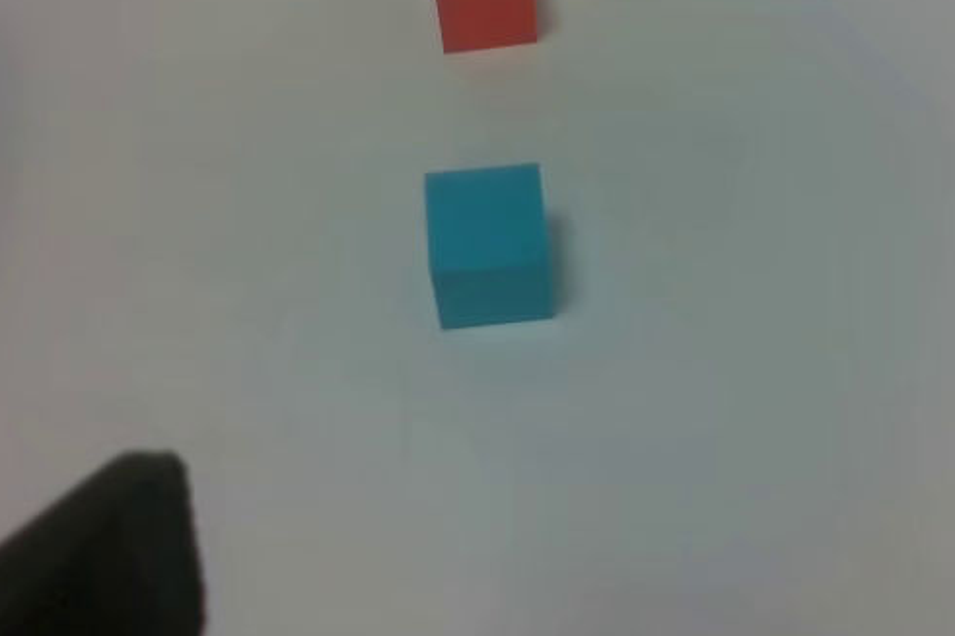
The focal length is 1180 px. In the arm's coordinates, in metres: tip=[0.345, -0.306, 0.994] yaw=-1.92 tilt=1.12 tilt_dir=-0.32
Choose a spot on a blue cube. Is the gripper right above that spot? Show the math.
Blue cube: at (487, 244)
Where the gripper would land: below the image
Gap right in the image ≈ -0.033 m
Gap up in the image ≈ 0.196 m
Image right, in the arm's axes = (cos(yaw), sin(yaw)) = (cos(-1.92), sin(-1.92)) = (-0.342, -0.940)
Image up, in the arm's axes = (-sin(yaw), cos(yaw)) = (0.940, -0.342)
Move = gap right × image right + gap up × image up = -0.033 × (-0.342, -0.940) + 0.196 × (0.940, -0.342) = (0.196, -0.036) m
Goal = tip + move = (0.345, -0.306) + (0.196, -0.036) = (0.541, -0.342) m
Distance to move = √(0.196² + (-0.036)²) = 0.199 m
Lined up (within 0.02 m)? 0.199 ≥ 0.02, so no
